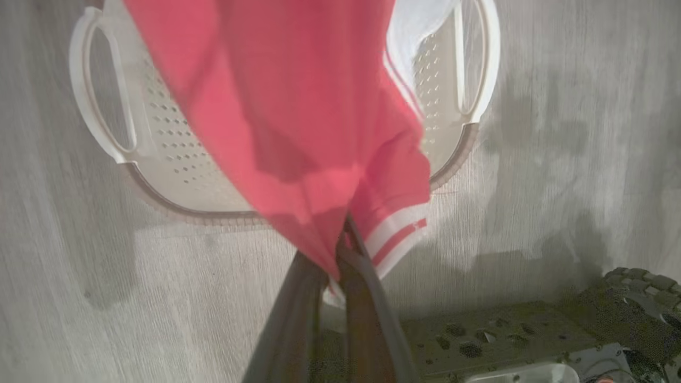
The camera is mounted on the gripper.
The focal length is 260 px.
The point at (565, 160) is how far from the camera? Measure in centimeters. Close to 39.5 centimeters.
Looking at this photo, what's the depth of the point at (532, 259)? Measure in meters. It's about 0.424 meters away.
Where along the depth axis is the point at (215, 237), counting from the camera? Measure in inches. 15.3 inches from the camera.
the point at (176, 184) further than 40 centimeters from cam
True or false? false
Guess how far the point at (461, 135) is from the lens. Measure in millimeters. About 210 millimeters from the camera.
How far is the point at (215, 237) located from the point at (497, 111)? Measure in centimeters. About 45.5 centimeters.
